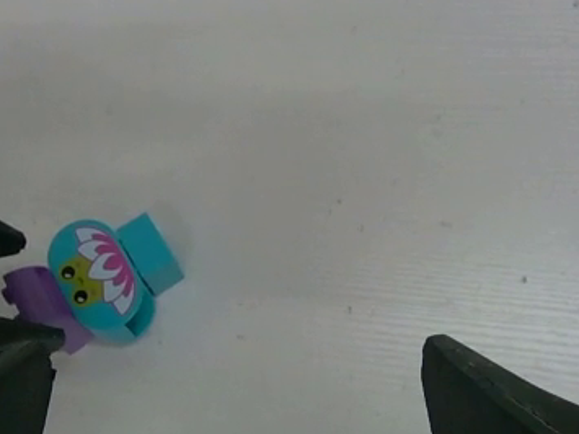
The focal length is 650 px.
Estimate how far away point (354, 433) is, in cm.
31.8
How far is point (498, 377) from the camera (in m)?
0.112
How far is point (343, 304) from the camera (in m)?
0.333
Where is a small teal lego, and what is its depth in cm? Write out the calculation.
Position in the image: (111, 273)
Edge pixels: (89, 221), (146, 328)
Span in the image = √((146 - 89)² + (328 - 221)²) = 121 px
Real span ≈ 6.3 cm
Depth = focal length × real span / span in the image = 650 × 6.3 / 121 = 33.8 cm
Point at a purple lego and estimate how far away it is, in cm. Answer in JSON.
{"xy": [31, 289], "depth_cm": 31.2}
